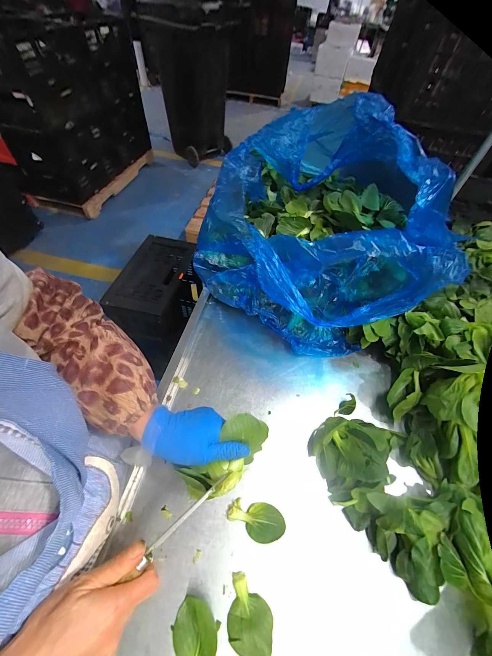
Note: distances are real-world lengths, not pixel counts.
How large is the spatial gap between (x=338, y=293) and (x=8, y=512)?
444 millimetres

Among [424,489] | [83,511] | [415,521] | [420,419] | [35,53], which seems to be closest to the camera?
[83,511]

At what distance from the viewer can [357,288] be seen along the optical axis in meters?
0.426

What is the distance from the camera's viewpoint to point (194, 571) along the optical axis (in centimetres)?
32.0

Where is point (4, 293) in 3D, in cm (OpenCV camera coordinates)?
(-23.3, -3.3, 24.4)

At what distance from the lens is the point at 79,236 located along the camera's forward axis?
182.1cm

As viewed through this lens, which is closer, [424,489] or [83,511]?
[83,511]

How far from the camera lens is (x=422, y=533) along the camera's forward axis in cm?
31.5

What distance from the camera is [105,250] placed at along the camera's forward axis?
1.812m

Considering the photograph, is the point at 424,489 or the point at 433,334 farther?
the point at 433,334

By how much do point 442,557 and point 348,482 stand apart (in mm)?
121

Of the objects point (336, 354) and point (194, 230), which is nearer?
point (336, 354)

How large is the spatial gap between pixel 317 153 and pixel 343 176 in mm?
90

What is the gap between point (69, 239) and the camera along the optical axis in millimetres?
1796

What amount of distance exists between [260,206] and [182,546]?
63.2 centimetres

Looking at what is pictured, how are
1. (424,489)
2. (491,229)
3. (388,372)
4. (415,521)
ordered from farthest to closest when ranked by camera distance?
(491,229)
(388,372)
(424,489)
(415,521)

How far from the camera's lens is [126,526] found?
337mm

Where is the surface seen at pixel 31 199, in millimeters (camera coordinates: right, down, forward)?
(-1544, -925, 1830)

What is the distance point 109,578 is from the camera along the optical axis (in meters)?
0.234

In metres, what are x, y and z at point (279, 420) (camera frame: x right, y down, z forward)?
(0.058, 0.159, 0.436)

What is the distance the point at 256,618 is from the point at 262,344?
1.248 feet

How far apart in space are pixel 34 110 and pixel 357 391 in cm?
205.4

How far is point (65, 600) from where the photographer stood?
0.216 meters
